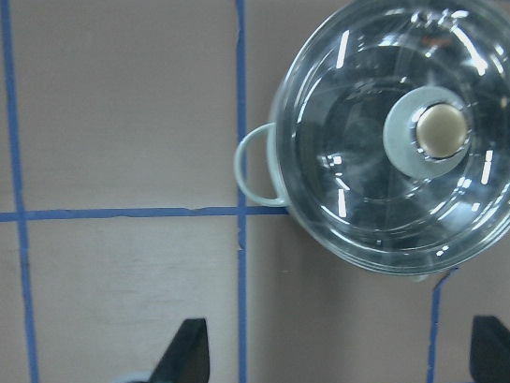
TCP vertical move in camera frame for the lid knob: up
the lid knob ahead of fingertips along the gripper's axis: 16.9cm
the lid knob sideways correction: right 8.0cm
